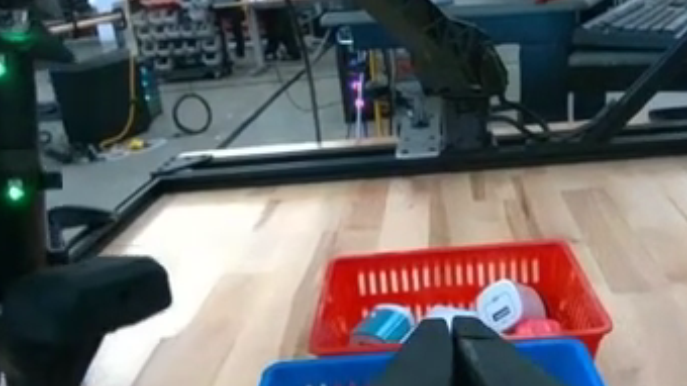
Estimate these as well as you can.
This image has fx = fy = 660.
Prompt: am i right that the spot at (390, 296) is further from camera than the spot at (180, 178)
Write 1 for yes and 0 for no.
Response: 0

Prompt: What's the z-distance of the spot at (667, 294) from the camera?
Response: 43.6 cm

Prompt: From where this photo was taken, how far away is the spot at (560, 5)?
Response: 99.0 cm

